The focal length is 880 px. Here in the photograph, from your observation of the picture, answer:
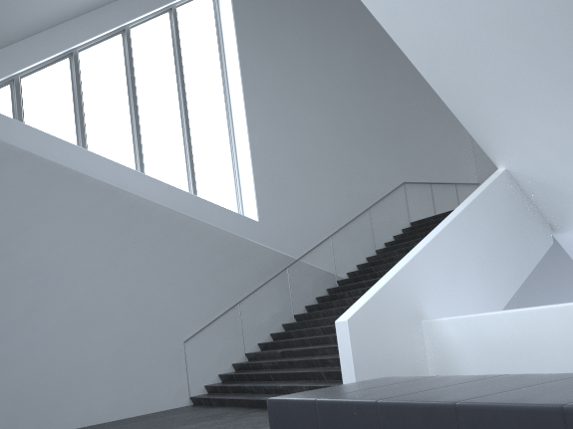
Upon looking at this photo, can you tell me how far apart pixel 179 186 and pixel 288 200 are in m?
2.67

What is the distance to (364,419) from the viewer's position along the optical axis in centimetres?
765

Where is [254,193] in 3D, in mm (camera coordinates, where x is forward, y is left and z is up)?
(20263, 715, 481)

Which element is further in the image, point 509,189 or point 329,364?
point 509,189

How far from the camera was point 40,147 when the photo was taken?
1706 centimetres

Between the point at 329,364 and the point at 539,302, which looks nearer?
the point at 329,364

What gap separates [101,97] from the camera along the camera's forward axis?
18.8 m

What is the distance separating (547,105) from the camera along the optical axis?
13.6 m

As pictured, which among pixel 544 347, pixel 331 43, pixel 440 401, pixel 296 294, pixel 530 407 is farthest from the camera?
pixel 331 43

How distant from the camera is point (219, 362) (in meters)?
18.8

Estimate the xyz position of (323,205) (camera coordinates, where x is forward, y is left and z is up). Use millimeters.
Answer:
(21574, -905, 221)

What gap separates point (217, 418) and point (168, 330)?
411 cm

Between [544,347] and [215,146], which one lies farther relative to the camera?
[215,146]

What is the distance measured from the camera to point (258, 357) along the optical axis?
1872 cm

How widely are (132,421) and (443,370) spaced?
616 cm

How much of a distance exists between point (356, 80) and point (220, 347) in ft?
27.2

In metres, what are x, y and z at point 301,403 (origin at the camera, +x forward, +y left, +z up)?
(8.75, -0.15, -1.85)

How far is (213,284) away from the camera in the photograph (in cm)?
1907

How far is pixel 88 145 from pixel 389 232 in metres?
8.30

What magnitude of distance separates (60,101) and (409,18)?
25.7ft

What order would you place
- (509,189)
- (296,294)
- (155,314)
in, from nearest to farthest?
(509,189) → (155,314) → (296,294)

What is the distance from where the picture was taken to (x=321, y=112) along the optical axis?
870 inches

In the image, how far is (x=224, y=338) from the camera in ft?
62.4
